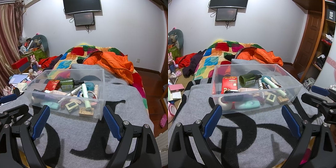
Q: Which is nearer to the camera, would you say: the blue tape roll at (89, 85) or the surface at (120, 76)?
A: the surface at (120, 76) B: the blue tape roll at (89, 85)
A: B
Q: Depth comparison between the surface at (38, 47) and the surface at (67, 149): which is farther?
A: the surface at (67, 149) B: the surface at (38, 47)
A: B
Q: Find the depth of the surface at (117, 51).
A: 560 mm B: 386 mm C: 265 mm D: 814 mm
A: D
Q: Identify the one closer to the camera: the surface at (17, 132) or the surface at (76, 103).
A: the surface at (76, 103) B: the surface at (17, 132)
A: B
